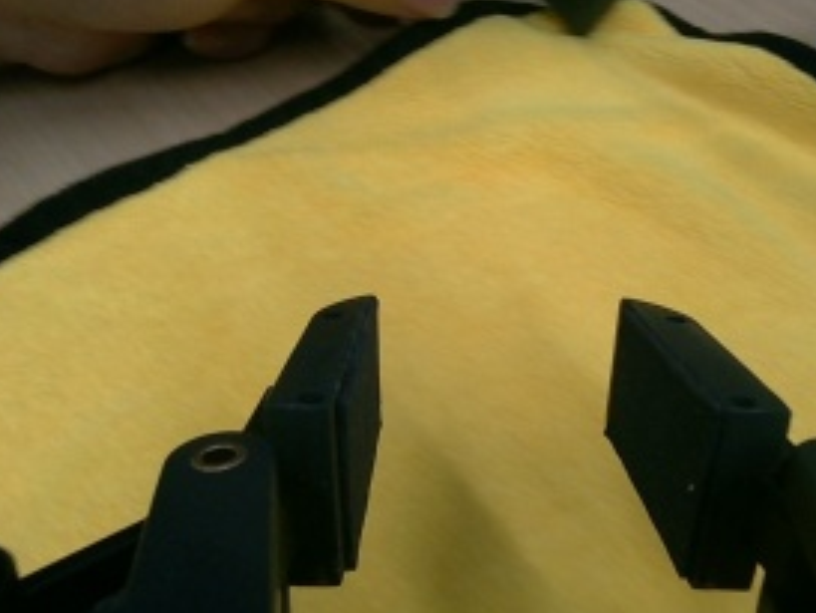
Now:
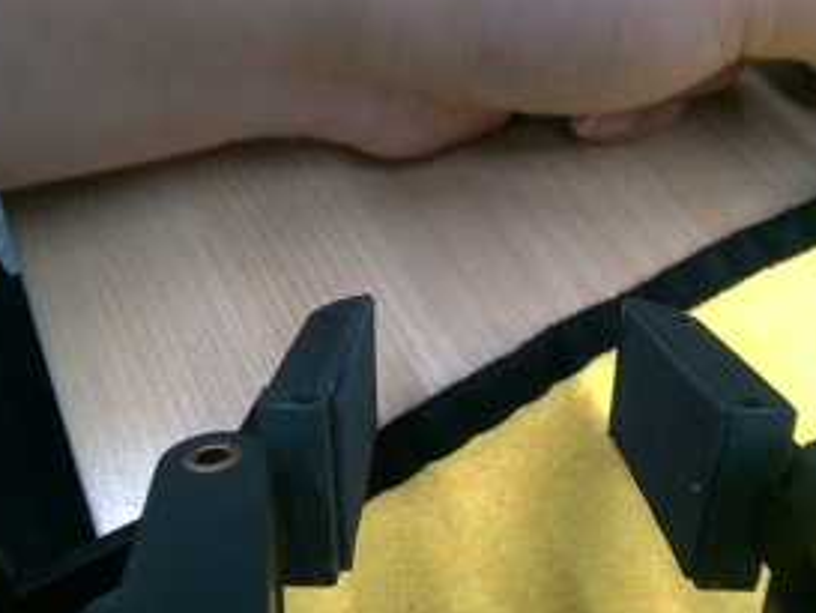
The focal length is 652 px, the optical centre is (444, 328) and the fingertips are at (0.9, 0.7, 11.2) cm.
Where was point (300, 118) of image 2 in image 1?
out of view
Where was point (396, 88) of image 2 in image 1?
[30, 18]
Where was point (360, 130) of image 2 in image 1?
[20, 49]
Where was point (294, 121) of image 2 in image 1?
out of view
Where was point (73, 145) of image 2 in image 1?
out of view
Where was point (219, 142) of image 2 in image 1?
out of view
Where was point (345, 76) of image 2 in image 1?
out of view
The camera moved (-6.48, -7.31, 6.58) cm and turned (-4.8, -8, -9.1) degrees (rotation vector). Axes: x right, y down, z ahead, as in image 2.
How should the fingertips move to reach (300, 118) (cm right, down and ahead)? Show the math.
Match in image 1: out of view, so can't triangulate
Depth: about 12.8 cm
Right of the camera = (x - centre x) * depth / focal length = (300 - 444) * 12.8 / 652 = -2.8 cm
Down from the camera = (y - centre y) * depth / focal length = (118 - 328) * 12.8 / 652 = -4.1 cm
Offset = (right, down, depth) - fingertips = (-2.8, -4.1, 12.8) - (0.9, 0.7, 11.2) = (-3.7, -4.8, 1.6) cm
Between the fingers? no
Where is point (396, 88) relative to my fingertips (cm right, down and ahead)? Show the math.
Match in image 1: (30, 18)
Lens distortion: small
Without the rotation = (30, 18) rotated by (4.8, 8, 9.1) degrees = (187, -81)
Disparity in x = 187 - 396 = -209 px
Pixels from centre = 187 - 444 = -257 px
Depth = (focal length * move right - pixels from centre * move ahead) / disparity = (652 * (-6.48) - (-257) * 6.58) / (-209) = (-4224.96 - (-1691.06)) / (-209) = -2533.9 / (-209) = 12.1 cm
Right of the camera = (x - centre x) * depth / focal length = (396 - 444) * 12.1 / 652 = -0.9 cm
Down from the camera = (y - centre y) * depth / focal length = (88 - 328) * 12.1 / 652 = -4.5 cm
Offset = (right, down, depth) - fingertips = (-0.9, -4.5, 12.1) - (0.9, 0.7, 11.2) = (-1.8, -5.2, 0.9) cm
Between the fingers? no
